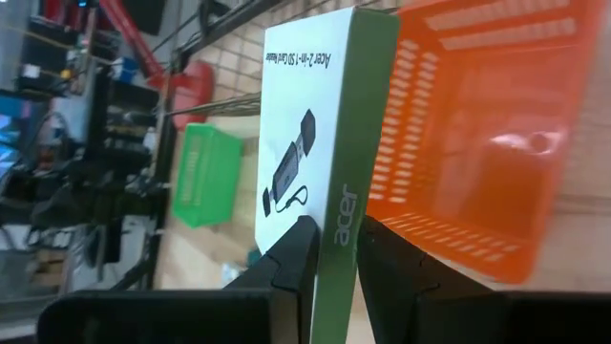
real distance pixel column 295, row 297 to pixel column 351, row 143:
47mm
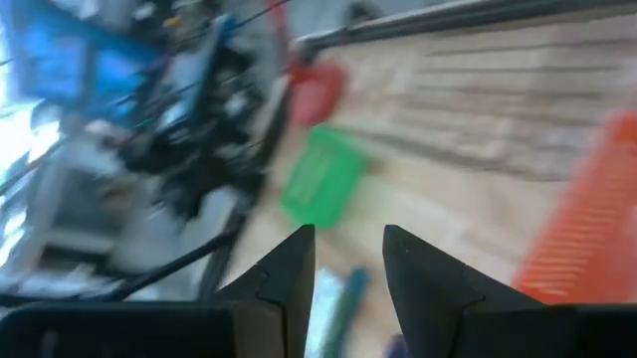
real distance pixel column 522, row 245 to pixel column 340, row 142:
265mm
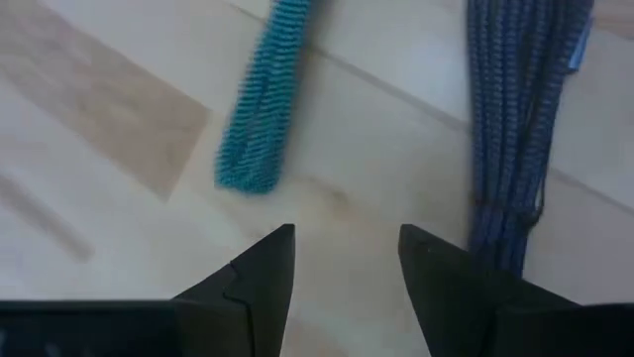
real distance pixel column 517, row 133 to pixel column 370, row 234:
60mm
